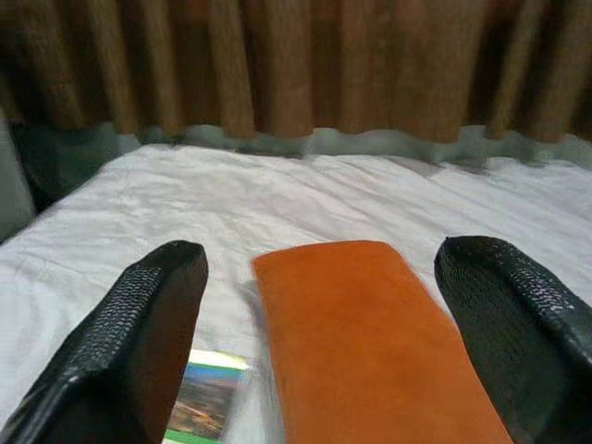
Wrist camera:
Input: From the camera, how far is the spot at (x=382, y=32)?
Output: About 88.2 cm.
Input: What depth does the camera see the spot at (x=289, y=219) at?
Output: About 77.2 cm.
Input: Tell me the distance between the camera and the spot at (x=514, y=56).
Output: About 83.5 cm.
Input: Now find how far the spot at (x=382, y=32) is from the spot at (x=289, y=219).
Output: About 50.9 cm.
